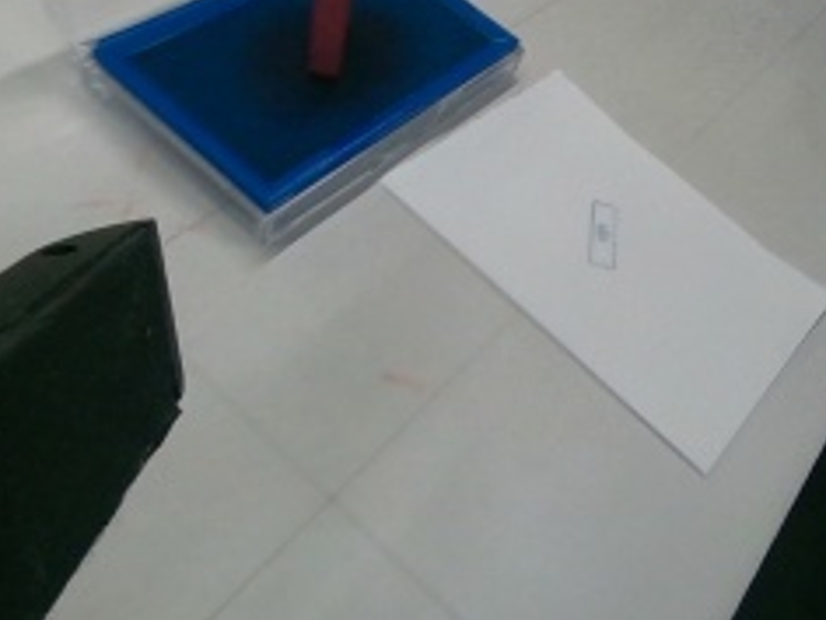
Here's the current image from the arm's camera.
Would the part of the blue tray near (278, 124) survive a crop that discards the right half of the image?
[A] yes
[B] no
A
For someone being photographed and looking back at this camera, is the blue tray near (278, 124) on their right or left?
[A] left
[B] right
B
